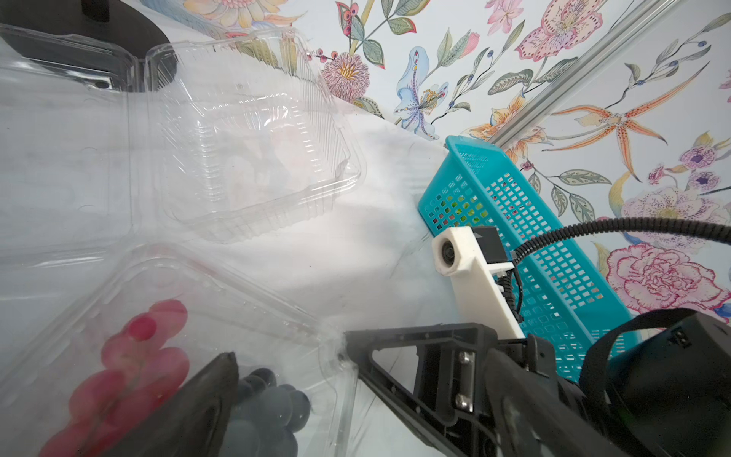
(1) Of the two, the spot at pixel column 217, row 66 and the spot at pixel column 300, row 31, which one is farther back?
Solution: the spot at pixel column 300, row 31
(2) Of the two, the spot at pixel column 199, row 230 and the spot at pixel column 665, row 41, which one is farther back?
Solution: the spot at pixel column 665, row 41
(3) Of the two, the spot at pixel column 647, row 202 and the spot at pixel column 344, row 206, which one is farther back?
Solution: the spot at pixel column 647, row 202
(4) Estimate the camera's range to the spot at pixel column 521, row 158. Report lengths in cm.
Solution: 66.8 cm
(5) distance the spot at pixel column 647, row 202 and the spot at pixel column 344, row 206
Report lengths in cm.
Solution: 59.1 cm
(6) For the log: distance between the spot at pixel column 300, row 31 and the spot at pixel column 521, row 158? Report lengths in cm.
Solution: 59.7 cm
